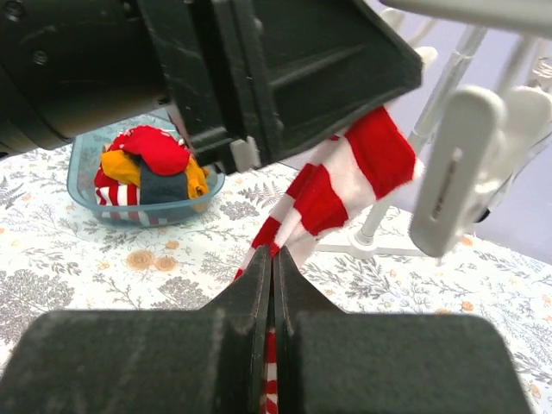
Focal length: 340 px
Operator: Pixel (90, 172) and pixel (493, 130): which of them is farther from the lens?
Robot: pixel (90, 172)
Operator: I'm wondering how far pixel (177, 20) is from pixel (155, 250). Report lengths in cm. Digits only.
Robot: 51.6
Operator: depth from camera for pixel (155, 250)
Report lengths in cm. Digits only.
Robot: 55.1
